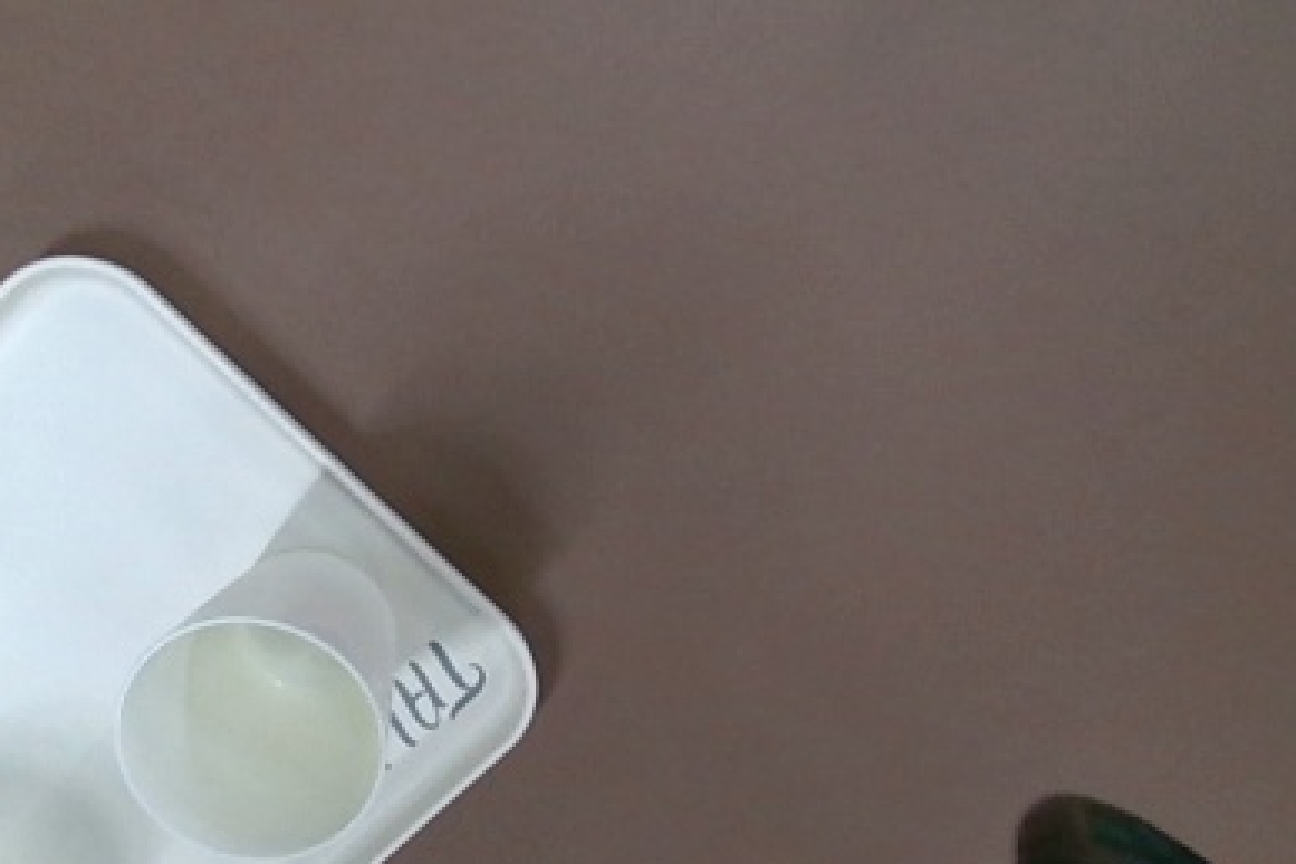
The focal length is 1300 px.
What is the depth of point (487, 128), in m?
0.390
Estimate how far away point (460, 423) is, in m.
0.418
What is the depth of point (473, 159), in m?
0.393
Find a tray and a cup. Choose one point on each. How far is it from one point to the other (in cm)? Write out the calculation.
Tray: pixel (85, 467), depth ≈ 42.5 cm
Cup: pixel (256, 708), depth ≈ 41.0 cm
Offset across the image ≈ 9.7 cm
Depth offset = 42.5 - 41.0 = 1.5 cm
Straight-line distance = √(offset across the image² + depth offset²) = √(9.7² + 1.5²) = 9.8 cm
